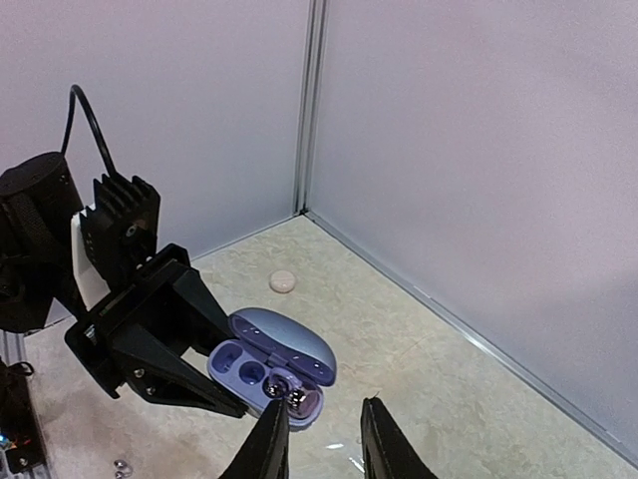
Tell me how far the end effector's fingertips are from the charging case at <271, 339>. Give it in centimeters.
Answer: 7.1 cm.
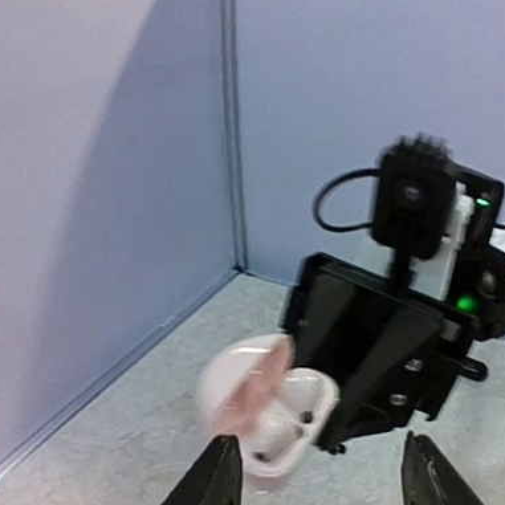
Tell me how far the end effector's fingertips are from the charging case at <260, 399>. Give it in centimeters.
Answer: 4.7 cm.
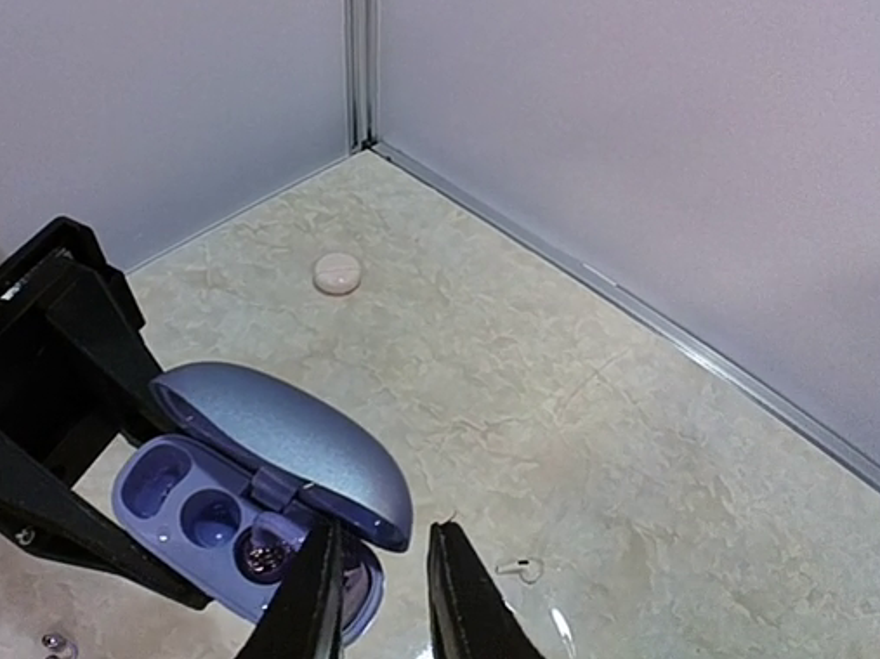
Tell me how far the end effector's fingertips are from the charging case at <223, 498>. Give it in centimeters.
Answer: 4.1 cm.
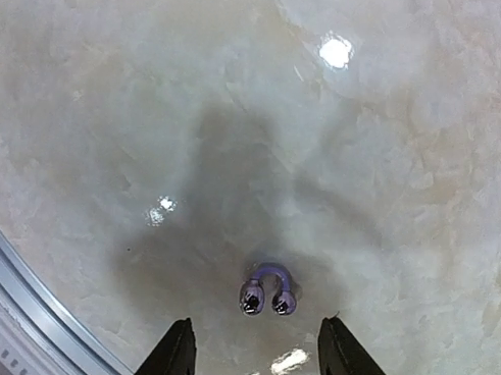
Tell me how far the end effector's fingertips are from the purple hooked earbud. Give it in centimeters.
Answer: 6.9 cm.
